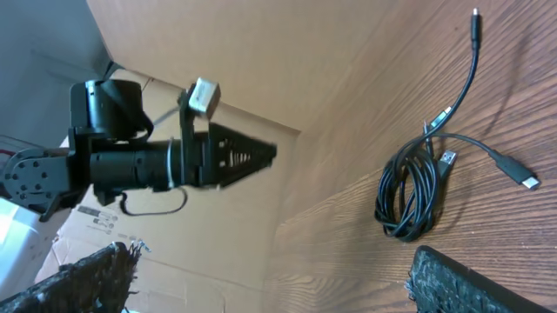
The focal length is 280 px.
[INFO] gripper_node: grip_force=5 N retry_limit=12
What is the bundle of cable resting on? It is resting on a brown surface with a wood grain.
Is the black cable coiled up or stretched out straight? Most of the cable is coiled up, with some ends sticking out.
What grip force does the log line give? The log line gives a grip force of 5 N.
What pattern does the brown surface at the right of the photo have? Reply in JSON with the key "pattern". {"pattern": "wood grain"}
